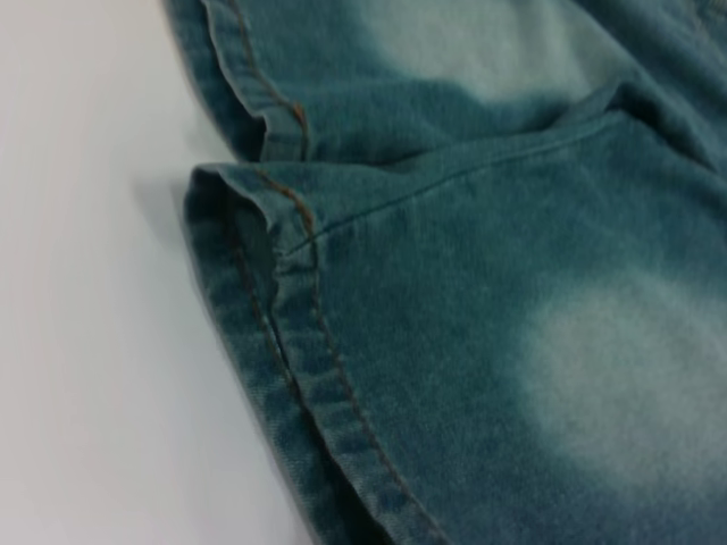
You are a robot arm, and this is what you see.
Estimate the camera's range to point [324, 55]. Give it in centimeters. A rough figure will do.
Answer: approx. 29 cm
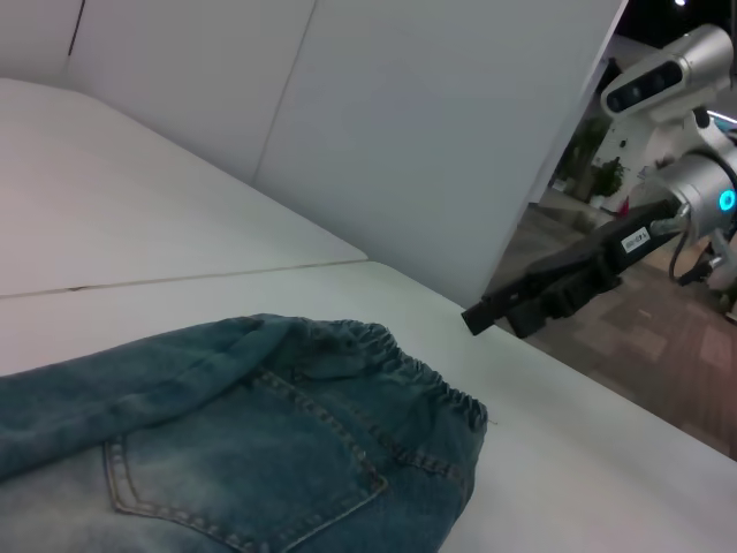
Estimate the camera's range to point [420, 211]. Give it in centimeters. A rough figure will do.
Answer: approx. 95 cm
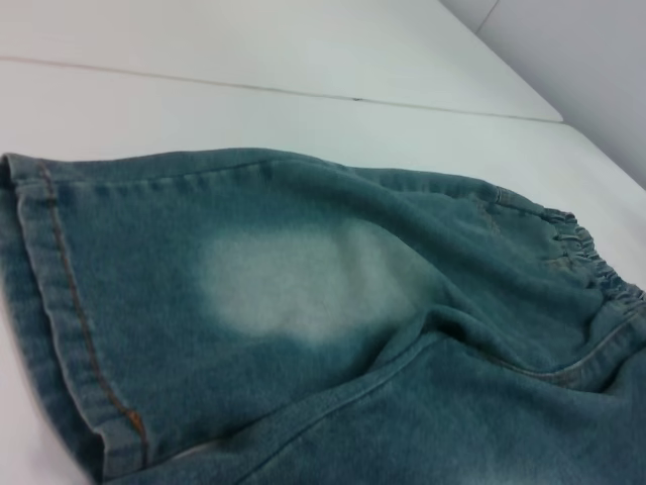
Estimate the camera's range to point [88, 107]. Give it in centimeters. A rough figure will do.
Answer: approx. 39 cm
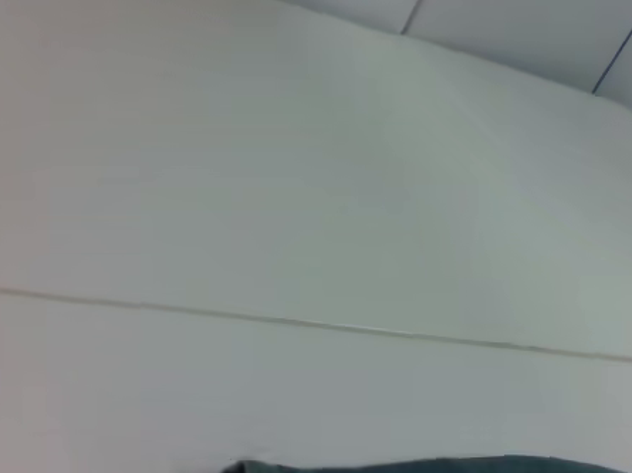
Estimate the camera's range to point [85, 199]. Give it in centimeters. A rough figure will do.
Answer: approx. 46 cm
